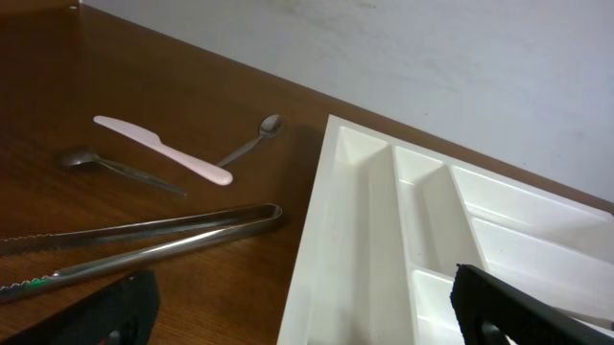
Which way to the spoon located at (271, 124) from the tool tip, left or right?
Left.
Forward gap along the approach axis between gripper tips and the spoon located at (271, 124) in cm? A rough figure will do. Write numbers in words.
Thirty-eight centimetres.
